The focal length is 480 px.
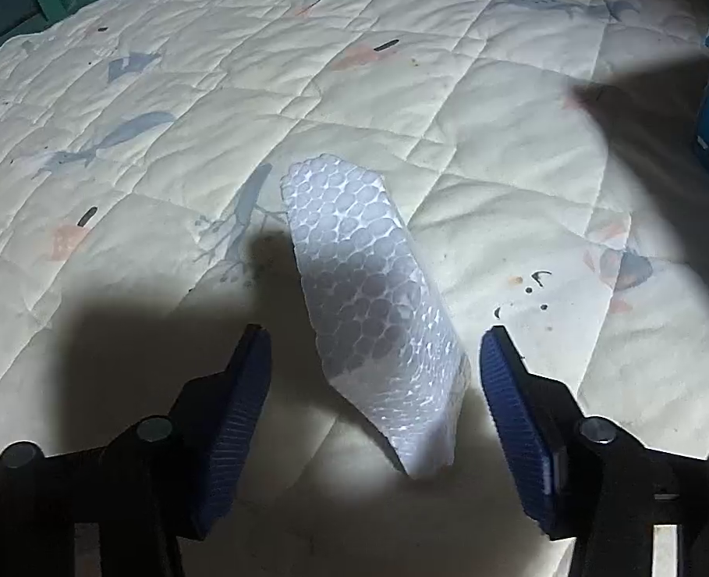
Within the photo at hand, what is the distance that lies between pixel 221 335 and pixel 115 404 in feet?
0.17

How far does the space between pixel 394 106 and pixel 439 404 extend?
0.14 metres

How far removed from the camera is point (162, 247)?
0.20 m

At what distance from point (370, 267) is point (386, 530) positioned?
0.252 feet

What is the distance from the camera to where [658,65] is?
189mm

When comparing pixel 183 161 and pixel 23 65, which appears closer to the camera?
pixel 183 161

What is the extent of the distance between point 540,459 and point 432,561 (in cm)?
6.3

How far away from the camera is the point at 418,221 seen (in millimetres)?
174

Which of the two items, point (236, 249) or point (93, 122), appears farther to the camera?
point (93, 122)

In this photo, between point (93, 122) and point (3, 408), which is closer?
point (3, 408)

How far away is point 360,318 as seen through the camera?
4.09 inches

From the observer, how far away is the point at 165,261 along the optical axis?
190mm

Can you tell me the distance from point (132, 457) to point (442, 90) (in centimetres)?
19.7

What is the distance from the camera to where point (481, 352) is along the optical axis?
0.385 ft

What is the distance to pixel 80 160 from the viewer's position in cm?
24.5

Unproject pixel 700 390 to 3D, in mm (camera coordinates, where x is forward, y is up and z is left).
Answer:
(118, -36, -105)

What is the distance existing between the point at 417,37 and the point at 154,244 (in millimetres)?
174

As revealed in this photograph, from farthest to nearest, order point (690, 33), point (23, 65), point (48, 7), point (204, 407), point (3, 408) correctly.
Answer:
point (48, 7), point (23, 65), point (690, 33), point (3, 408), point (204, 407)

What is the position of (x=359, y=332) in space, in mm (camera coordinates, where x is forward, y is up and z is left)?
(105, -10, -1)

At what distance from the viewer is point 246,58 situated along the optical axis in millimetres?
259

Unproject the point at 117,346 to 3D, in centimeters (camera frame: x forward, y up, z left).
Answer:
(17.4, -2.6, 9.4)

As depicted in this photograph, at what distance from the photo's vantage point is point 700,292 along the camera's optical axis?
5.22 inches

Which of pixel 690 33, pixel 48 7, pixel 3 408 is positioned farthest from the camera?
pixel 48 7
